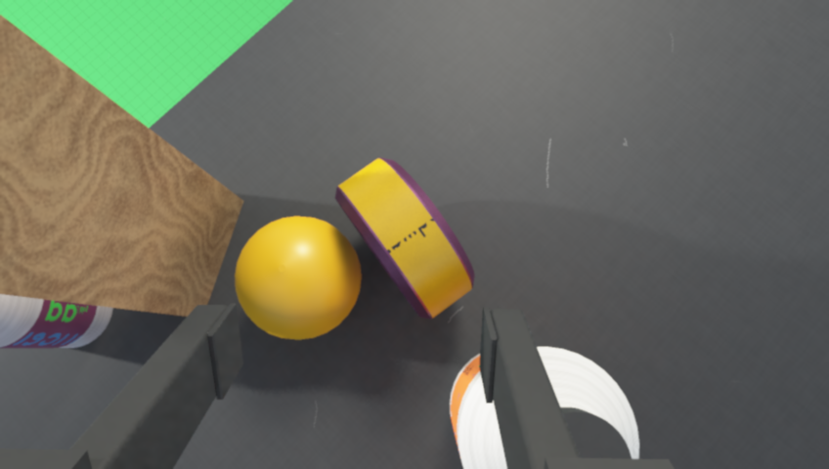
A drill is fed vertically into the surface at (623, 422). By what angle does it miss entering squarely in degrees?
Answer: 54
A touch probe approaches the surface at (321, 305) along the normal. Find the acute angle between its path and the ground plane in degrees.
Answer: 41
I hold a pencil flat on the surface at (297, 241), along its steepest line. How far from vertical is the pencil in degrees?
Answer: 64
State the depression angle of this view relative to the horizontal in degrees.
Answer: 77
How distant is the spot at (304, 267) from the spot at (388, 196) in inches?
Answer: 2
